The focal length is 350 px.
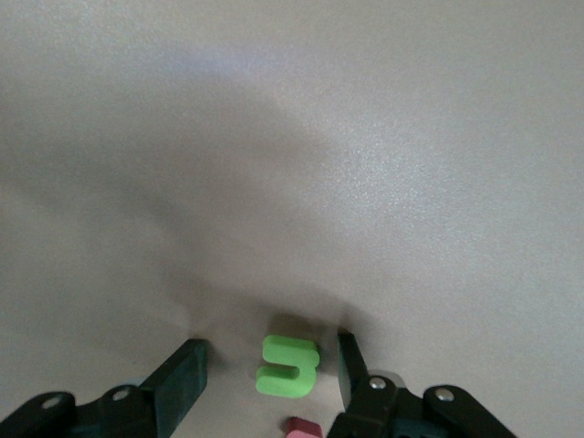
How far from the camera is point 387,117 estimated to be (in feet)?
0.45

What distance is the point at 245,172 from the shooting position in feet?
0.46

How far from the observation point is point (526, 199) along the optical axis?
0.476 ft

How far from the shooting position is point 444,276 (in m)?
0.15

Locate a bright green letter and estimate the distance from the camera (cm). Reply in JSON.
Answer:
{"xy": [289, 365], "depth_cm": 15.1}

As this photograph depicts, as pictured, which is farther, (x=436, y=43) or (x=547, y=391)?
(x=547, y=391)

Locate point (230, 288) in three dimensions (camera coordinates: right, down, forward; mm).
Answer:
(-26, 28, 146)

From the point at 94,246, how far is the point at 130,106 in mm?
58

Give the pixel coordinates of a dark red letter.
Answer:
(301, 427)

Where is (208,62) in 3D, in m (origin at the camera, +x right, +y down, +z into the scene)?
(-0.032, -0.059, 0.132)

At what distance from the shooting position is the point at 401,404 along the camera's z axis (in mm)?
108

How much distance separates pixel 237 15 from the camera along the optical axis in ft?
0.42

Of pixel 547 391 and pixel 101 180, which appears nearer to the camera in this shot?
pixel 101 180

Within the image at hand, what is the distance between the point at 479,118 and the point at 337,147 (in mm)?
58

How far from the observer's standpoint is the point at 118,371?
150 mm

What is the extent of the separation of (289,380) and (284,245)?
0.185ft

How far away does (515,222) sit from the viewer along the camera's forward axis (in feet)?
0.48

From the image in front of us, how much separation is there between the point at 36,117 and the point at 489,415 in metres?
0.18
